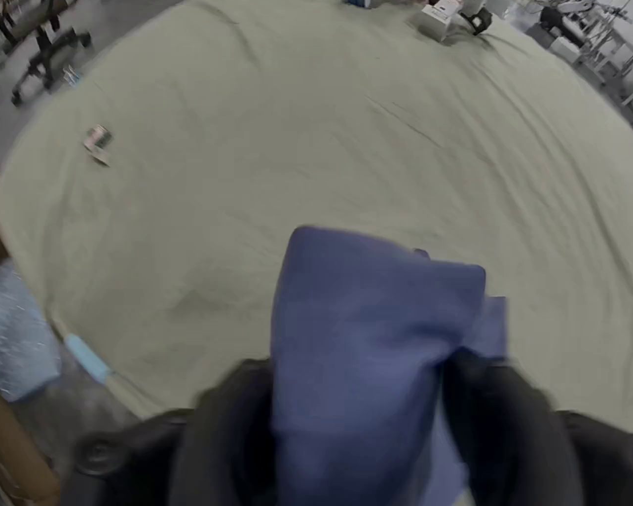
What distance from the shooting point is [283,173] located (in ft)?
0.773

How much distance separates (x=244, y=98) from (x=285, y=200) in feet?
0.433

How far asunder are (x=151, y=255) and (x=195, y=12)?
16.18 inches

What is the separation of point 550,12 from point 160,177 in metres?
4.234

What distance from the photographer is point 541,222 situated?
0.245m

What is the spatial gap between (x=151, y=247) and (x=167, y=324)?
61mm

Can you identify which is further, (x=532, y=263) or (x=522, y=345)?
(x=532, y=263)

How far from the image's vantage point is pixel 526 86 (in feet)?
1.162

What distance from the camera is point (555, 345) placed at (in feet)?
0.644

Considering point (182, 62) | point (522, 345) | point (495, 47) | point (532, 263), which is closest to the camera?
point (522, 345)

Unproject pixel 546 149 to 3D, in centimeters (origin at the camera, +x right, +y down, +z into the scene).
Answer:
(33.2, -15.0, 29.3)

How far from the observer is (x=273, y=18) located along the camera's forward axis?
325mm

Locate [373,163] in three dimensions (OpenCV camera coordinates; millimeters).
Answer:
(51, -83, 247)

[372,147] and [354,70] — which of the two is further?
[354,70]

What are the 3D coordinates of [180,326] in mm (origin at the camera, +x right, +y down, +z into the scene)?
(-100, 54, 188)

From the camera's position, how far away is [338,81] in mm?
284

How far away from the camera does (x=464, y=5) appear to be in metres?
0.351

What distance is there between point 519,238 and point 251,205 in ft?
0.854

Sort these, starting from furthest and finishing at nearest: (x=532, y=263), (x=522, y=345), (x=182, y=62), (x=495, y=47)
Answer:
(x=495, y=47) → (x=182, y=62) → (x=532, y=263) → (x=522, y=345)

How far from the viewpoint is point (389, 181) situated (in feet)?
0.794

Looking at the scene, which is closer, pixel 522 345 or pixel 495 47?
pixel 522 345

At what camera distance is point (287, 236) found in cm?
21.8

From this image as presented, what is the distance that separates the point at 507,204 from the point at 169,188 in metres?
0.334
